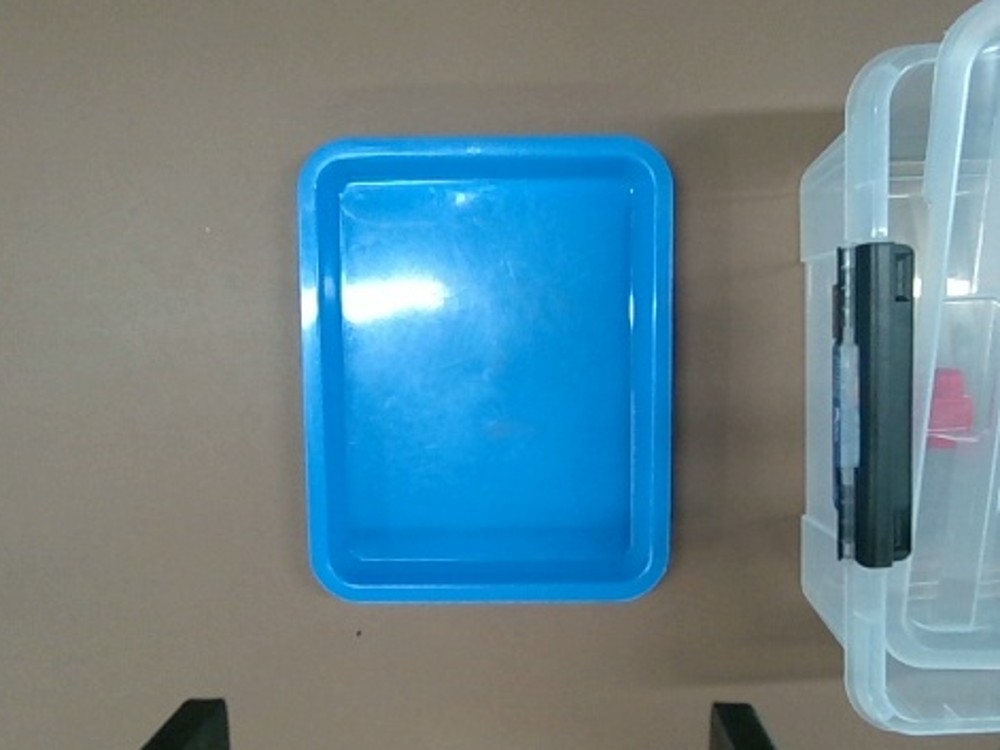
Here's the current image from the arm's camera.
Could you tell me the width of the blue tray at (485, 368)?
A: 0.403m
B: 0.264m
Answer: B: 0.264m
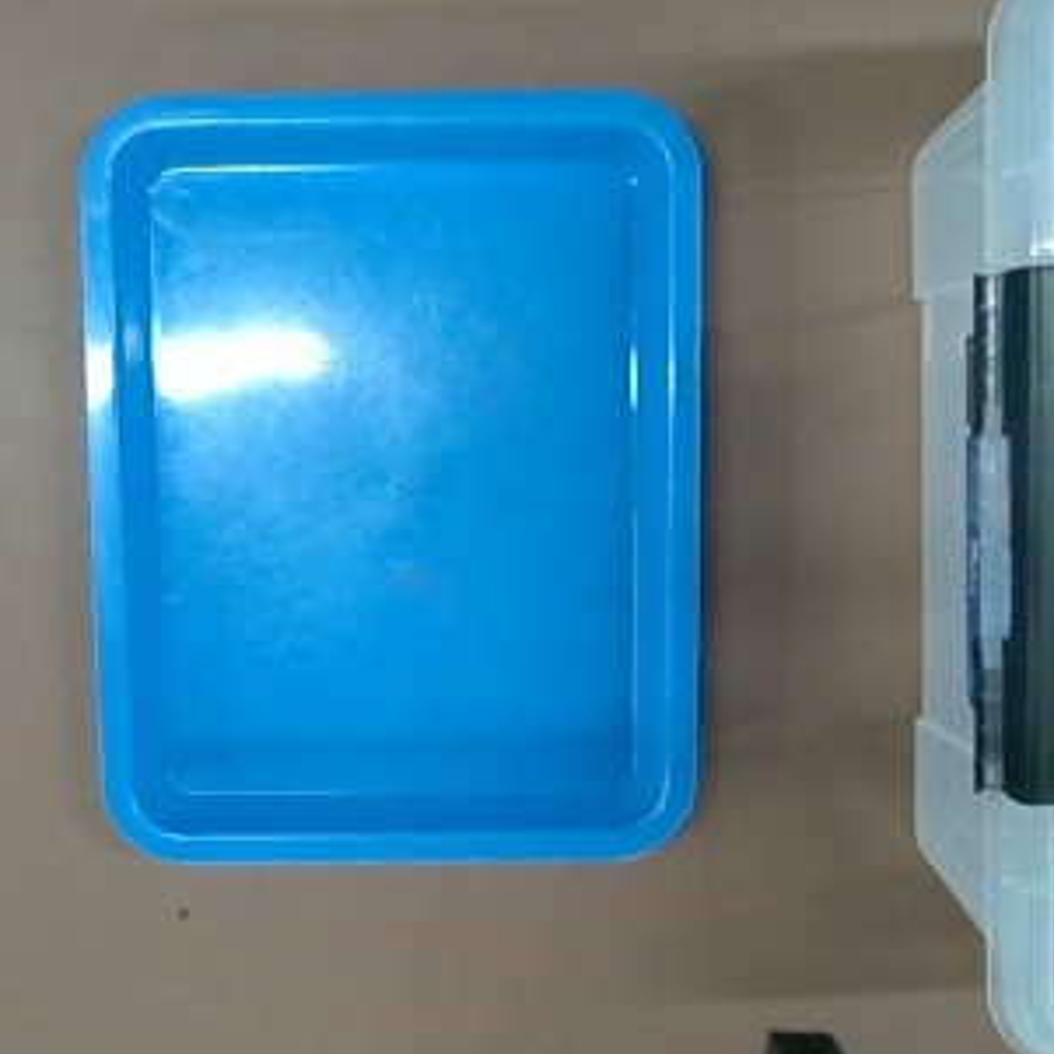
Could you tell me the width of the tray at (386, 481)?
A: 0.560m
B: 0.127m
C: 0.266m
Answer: C: 0.266m
